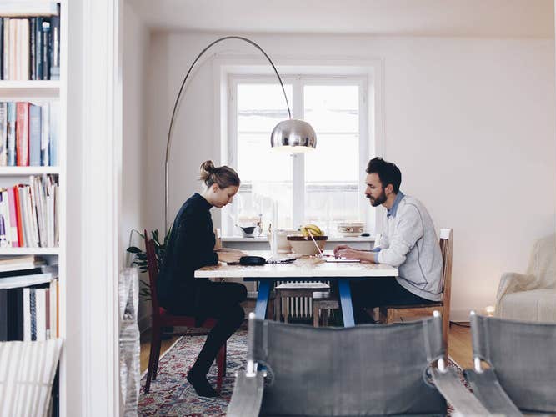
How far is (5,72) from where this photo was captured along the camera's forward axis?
1827 millimetres

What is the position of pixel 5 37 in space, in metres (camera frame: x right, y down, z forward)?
(-0.97, -0.61, 1.83)

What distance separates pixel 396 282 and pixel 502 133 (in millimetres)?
2683

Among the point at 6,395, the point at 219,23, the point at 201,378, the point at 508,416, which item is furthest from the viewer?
the point at 219,23

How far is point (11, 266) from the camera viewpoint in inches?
72.4

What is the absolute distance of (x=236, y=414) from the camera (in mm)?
1009

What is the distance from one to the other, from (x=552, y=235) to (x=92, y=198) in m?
3.81

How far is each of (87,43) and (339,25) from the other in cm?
318

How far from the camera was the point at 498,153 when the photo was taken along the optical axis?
192 inches

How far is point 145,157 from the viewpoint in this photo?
473 cm

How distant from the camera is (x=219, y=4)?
13.6 ft

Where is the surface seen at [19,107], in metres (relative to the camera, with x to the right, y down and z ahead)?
(-0.91, -0.36, 1.82)

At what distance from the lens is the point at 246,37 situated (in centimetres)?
479

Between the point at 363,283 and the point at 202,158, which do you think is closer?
the point at 363,283

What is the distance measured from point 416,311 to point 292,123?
1554 millimetres

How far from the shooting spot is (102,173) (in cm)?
185

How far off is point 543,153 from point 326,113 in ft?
6.97

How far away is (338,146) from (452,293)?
5.90 ft

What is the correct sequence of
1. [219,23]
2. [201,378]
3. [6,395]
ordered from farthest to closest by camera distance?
[219,23]
[201,378]
[6,395]

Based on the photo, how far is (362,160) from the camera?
5.12 meters

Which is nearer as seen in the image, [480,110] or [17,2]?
[17,2]

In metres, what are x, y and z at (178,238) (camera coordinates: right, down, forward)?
(-0.54, 0.16, 2.77)
